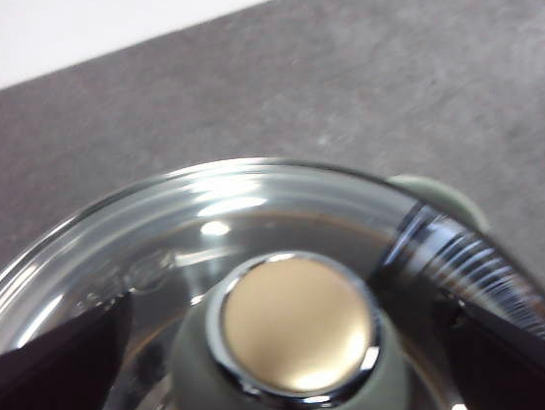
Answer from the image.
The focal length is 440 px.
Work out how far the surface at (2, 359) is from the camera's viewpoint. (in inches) 3.6 inches
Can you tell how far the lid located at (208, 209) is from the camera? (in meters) 0.224 meters
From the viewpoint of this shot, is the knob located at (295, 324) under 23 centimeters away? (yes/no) yes
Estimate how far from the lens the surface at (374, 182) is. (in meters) 0.232 meters
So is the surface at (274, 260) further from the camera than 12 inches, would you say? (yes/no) no
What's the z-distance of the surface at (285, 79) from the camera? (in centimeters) 53.9 centimeters
